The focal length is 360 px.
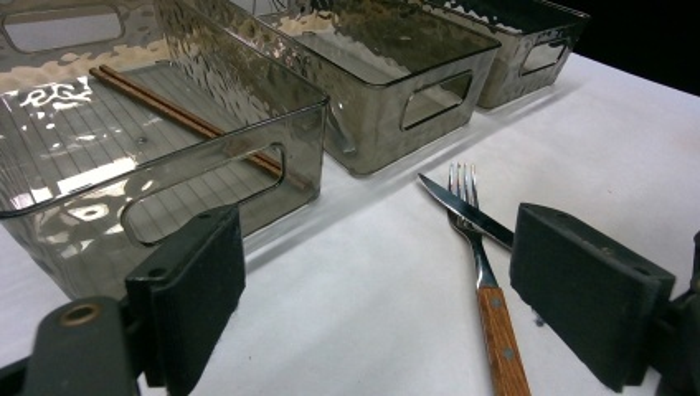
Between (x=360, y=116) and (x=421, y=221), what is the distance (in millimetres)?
83

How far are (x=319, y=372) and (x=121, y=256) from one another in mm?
106

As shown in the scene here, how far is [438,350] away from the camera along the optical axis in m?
0.18

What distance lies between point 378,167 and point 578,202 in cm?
15.9

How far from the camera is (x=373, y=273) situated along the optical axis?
0.21 m

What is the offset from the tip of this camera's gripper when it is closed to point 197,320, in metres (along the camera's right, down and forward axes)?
(-0.040, 0.017, -0.043)

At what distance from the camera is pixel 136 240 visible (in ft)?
0.54

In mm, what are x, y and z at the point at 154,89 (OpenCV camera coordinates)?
(-181, -101, 330)

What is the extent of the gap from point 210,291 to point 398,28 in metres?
0.36

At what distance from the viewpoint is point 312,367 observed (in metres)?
0.17

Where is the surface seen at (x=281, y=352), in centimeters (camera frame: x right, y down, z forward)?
(-3.3, 7.5, 17.3)

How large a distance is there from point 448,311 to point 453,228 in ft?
0.21

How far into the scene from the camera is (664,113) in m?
0.41

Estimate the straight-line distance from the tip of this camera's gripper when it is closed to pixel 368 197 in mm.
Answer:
146

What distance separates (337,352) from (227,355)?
0.173 feet

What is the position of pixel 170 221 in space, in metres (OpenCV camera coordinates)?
(-0.111, 0.015, 0.221)

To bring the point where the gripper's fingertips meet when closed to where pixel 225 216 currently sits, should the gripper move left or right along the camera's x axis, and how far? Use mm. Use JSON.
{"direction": "left", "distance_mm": 41}

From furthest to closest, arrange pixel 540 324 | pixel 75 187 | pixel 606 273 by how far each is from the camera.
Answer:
1. pixel 75 187
2. pixel 540 324
3. pixel 606 273

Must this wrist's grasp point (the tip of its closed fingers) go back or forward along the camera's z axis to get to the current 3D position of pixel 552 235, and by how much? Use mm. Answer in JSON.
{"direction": "back", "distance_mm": 32}

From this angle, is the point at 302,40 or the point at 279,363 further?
the point at 302,40

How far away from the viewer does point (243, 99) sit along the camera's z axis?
282 mm

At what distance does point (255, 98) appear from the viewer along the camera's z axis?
0.27m

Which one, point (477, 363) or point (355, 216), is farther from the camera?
point (355, 216)

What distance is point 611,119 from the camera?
1.262 feet

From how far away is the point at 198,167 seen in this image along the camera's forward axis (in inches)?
6.49

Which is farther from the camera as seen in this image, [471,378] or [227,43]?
[227,43]

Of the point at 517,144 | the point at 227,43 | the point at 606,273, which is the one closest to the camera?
the point at 606,273
